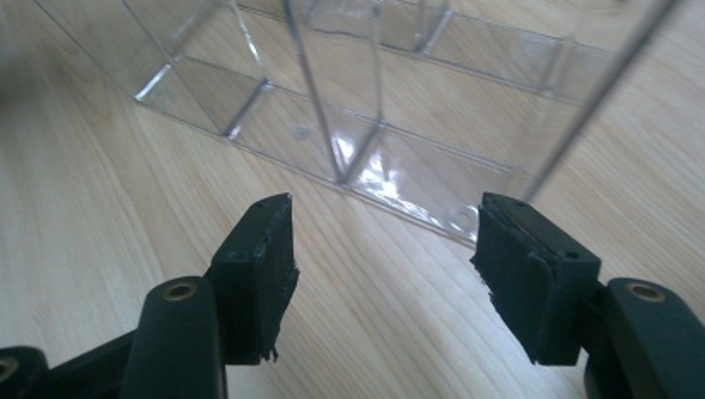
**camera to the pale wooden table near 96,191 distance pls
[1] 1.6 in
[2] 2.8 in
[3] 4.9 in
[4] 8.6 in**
4

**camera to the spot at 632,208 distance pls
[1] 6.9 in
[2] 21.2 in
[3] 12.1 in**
1

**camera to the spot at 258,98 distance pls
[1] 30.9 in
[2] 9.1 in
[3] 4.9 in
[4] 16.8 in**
2

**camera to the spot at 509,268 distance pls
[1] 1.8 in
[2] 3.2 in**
2

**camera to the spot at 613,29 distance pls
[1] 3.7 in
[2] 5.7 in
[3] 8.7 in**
3

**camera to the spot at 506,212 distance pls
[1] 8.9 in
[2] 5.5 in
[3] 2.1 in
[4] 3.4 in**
4

